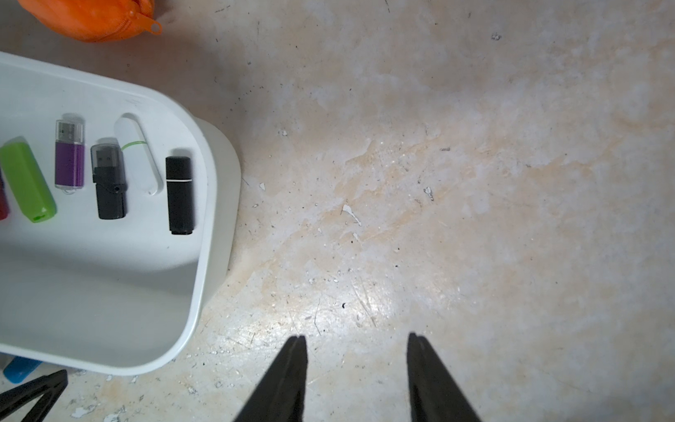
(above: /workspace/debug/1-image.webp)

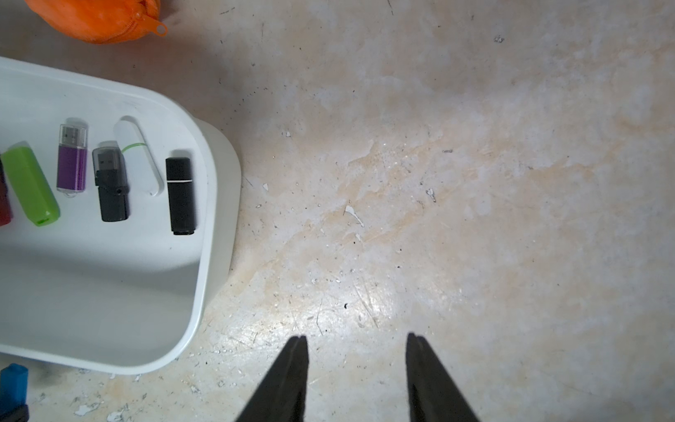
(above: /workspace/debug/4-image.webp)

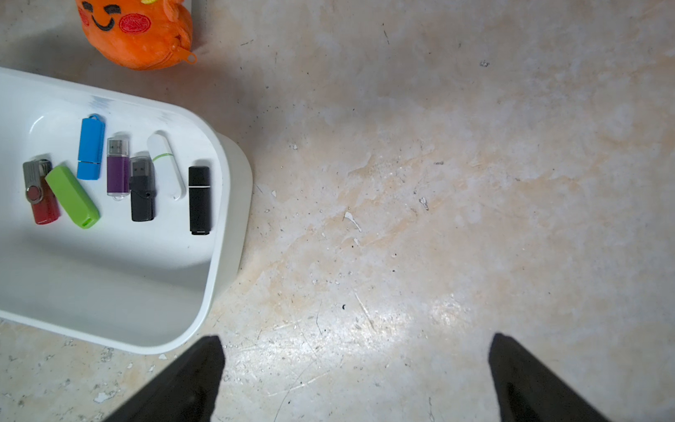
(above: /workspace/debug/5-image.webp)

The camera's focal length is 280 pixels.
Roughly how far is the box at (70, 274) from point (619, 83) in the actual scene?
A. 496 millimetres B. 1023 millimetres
A
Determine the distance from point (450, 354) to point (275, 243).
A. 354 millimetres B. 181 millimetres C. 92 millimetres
B
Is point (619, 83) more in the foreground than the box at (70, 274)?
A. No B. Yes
B
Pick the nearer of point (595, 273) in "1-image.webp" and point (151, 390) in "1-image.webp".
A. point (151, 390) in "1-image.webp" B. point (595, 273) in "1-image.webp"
B
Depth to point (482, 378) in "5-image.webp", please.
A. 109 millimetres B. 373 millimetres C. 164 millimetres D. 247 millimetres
D
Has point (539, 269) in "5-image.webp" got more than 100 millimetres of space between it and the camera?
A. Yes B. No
A
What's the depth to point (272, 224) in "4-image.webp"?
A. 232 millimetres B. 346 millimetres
A
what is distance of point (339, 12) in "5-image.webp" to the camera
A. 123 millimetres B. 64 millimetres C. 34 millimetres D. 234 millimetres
D
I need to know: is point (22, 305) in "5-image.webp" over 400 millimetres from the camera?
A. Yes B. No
B
